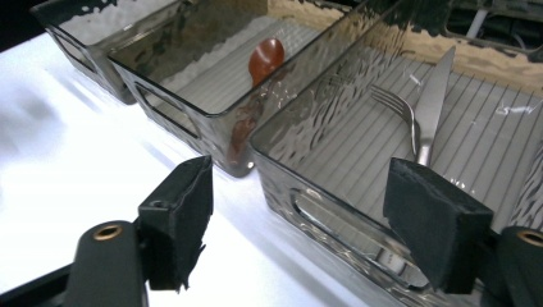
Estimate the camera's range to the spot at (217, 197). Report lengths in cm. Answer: Depth: 23.2cm.
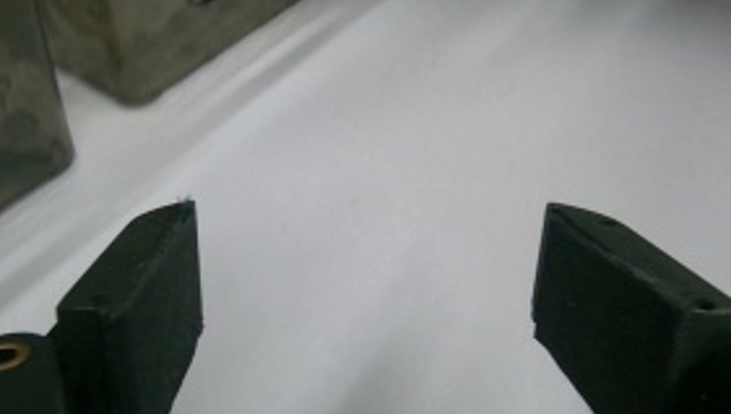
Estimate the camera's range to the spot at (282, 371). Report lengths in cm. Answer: Depth: 16.3cm.
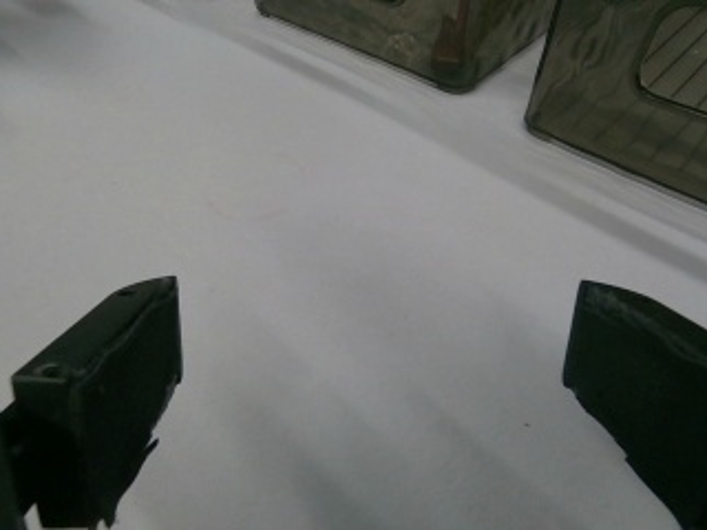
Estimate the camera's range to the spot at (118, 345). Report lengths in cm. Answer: Depth: 6.6cm.
